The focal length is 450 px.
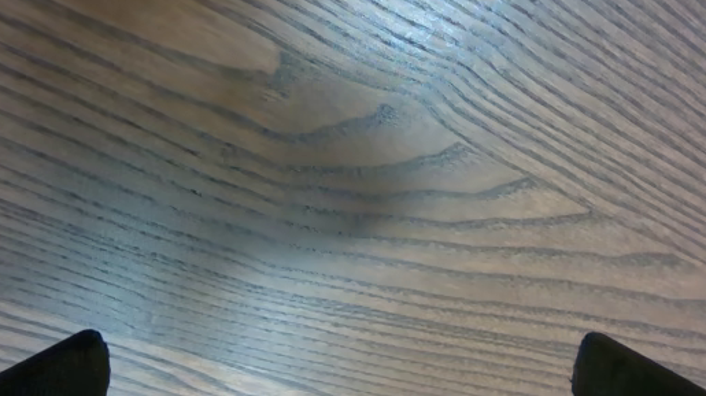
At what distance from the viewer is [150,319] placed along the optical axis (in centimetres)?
16.4

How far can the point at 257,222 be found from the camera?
0.156 m

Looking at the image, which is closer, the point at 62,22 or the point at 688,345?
the point at 62,22

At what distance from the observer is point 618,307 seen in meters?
0.202

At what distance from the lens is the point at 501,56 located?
14.7cm

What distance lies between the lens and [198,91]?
13.6 cm

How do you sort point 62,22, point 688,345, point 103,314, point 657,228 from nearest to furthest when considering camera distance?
1. point 62,22
2. point 103,314
3. point 657,228
4. point 688,345

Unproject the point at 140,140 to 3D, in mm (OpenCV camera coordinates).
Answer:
(-68, -18, 138)

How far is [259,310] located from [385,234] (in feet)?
0.186

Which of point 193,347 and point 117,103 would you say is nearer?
point 117,103

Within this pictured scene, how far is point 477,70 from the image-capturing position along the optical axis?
14.8 cm

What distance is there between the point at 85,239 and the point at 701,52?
223mm

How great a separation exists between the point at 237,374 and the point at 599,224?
16.0 centimetres

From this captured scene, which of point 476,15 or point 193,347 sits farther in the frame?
point 193,347

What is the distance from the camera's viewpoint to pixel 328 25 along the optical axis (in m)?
0.134

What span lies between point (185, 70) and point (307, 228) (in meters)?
0.066

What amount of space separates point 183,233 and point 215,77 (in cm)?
5.5

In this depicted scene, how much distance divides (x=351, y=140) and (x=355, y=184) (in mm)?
16

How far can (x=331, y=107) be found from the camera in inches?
5.67

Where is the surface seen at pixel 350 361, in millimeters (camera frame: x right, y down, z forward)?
(-1, 69, 189)

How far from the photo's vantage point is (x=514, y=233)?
176 millimetres

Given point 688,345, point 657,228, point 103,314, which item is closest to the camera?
point 103,314

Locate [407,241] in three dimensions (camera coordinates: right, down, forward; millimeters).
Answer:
(20, 17, 169)
